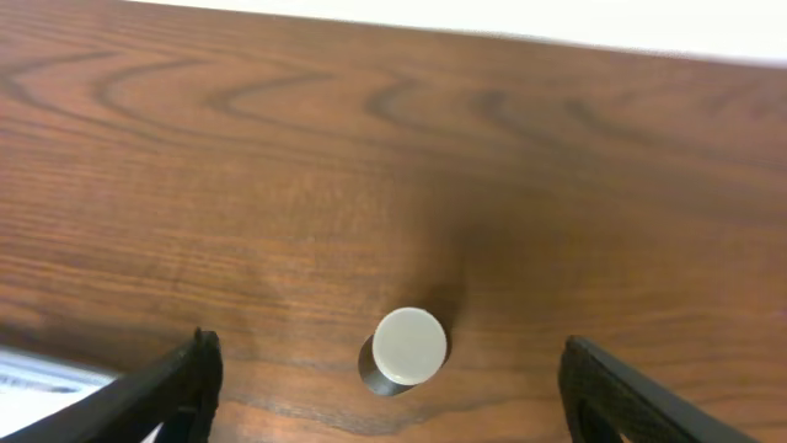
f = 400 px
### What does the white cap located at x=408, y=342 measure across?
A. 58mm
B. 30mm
B

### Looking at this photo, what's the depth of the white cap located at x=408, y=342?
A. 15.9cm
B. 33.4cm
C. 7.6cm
A

